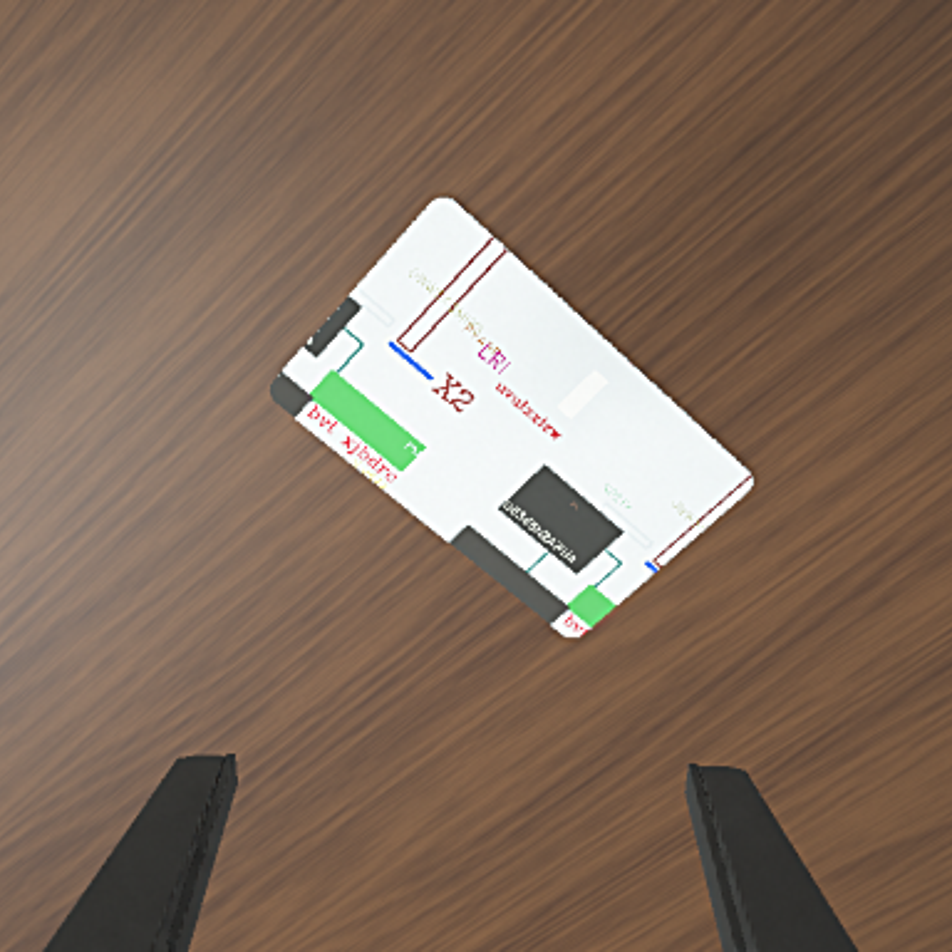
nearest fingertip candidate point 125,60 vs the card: The card.
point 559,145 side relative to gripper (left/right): Right.
